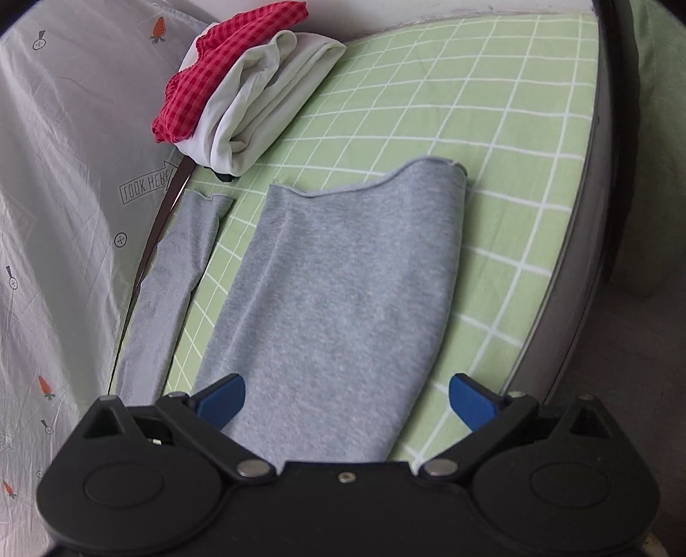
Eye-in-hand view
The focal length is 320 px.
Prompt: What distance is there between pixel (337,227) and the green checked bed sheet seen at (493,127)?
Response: 13.8 cm

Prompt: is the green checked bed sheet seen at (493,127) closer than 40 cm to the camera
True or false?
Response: True

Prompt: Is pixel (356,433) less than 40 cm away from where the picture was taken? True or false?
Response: True

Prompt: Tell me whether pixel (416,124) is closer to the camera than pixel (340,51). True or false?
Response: True

